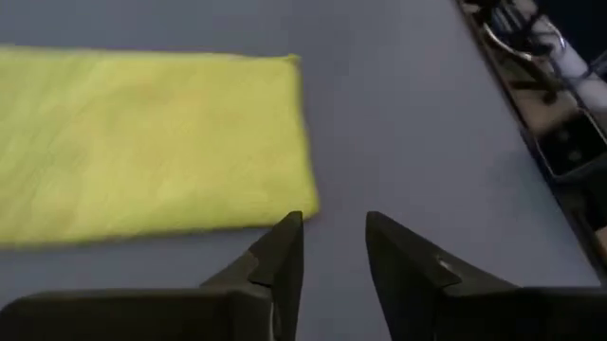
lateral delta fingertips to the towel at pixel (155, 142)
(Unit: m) Left: 0.11 m.
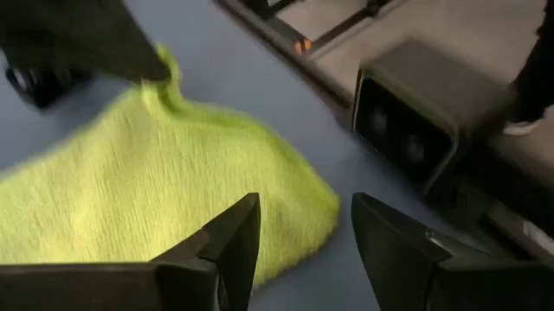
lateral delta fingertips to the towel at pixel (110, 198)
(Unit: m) Left: 0.11 m.
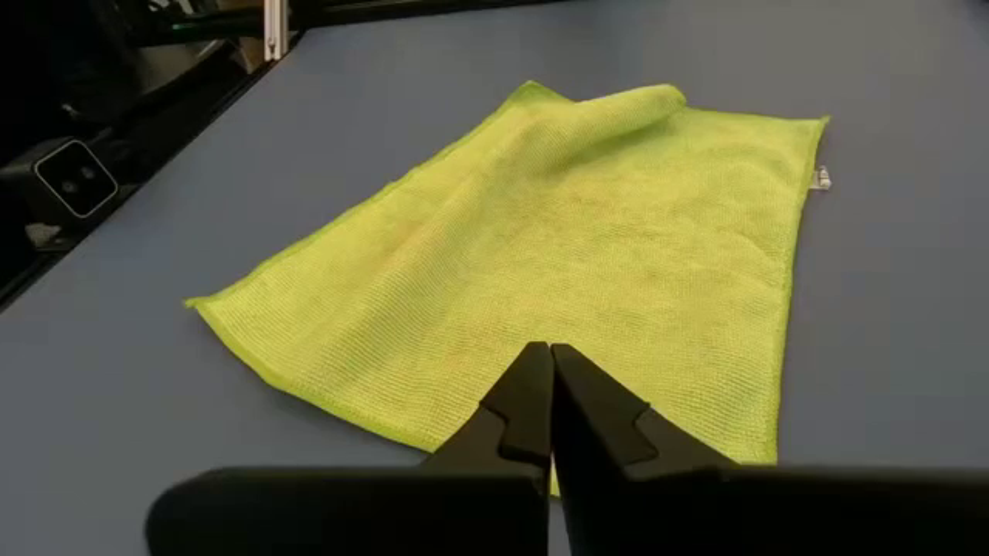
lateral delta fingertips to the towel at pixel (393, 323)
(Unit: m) Left: 0.06 m.
